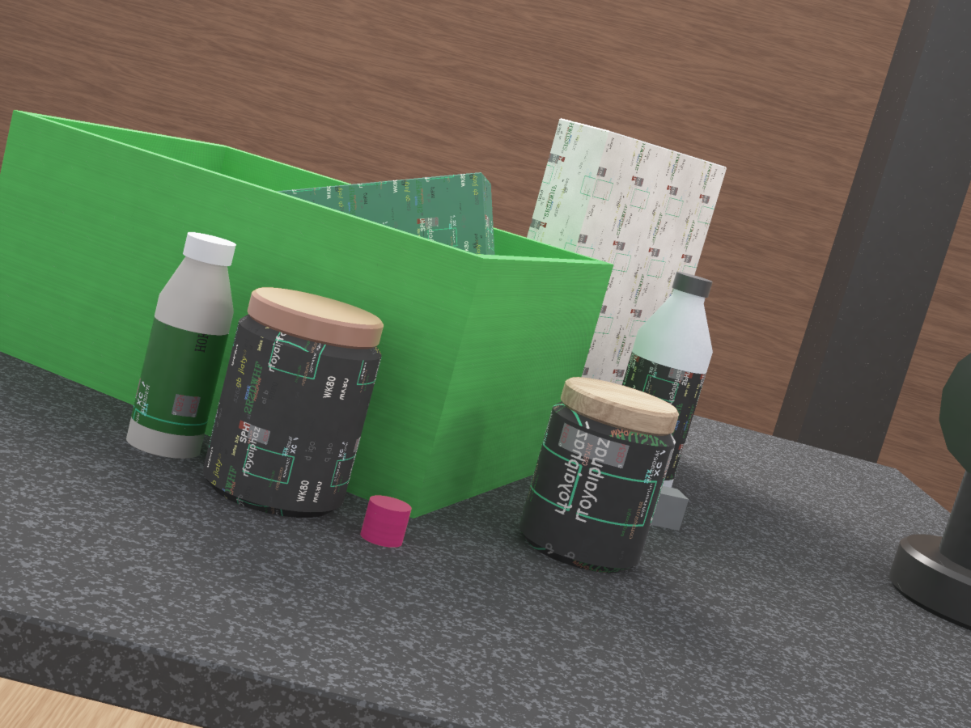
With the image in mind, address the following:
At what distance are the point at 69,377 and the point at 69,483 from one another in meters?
0.224

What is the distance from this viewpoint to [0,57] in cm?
405.3

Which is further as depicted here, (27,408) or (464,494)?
(464,494)

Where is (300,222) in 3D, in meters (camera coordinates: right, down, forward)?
(-0.119, -0.091, 0.852)

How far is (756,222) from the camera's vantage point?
3.772 metres

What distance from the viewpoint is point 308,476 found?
762 millimetres

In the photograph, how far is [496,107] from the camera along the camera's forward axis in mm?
3842

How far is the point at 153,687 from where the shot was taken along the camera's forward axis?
56.0 cm

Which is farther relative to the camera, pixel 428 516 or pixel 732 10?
pixel 732 10

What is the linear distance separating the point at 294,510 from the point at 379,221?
0.292 m

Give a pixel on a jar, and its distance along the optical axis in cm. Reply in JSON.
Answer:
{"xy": [294, 403], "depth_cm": 74.9}

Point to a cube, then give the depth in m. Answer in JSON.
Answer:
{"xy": [670, 509], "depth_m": 0.972}

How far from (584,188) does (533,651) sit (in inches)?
19.84

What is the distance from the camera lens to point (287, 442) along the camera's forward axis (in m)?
0.753

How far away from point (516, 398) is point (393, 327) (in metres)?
0.140

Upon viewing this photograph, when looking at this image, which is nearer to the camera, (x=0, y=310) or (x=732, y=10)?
(x=0, y=310)

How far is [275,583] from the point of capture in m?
0.665

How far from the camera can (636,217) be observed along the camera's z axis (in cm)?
113.2

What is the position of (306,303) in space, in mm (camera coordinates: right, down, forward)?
(-105, -35, 777)
